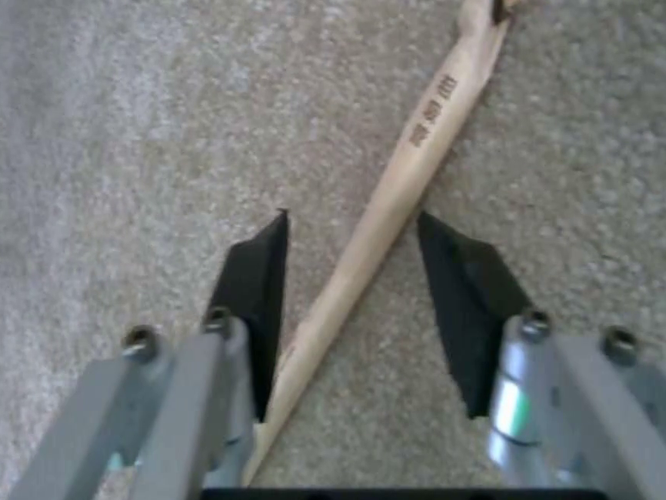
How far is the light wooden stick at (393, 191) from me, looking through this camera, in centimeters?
About 16 centimeters
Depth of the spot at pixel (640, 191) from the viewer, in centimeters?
About 14 centimeters
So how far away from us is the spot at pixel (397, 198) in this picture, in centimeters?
About 16 centimeters
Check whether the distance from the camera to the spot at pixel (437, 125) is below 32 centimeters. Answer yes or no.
Yes
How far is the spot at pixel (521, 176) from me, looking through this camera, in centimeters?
About 16 centimeters
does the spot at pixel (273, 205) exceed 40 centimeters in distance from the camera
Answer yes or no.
No
